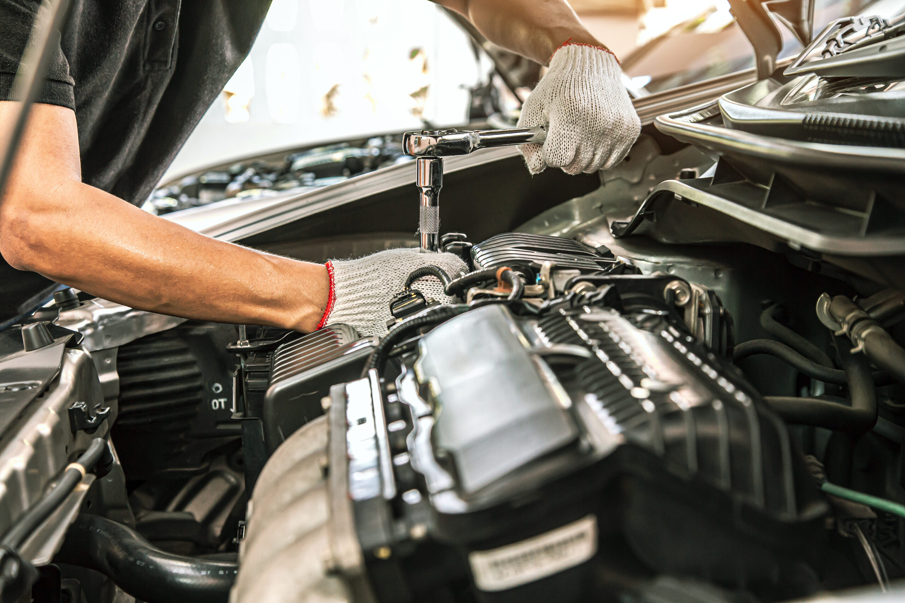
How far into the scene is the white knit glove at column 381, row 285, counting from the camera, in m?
0.827 meters
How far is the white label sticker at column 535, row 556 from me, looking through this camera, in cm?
49.6 centimeters
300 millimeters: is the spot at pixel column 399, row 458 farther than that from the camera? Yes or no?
yes
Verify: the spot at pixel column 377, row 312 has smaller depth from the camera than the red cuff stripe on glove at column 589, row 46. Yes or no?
yes
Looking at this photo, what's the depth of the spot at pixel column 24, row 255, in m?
0.772 meters
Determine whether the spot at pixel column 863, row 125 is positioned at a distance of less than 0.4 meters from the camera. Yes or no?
no
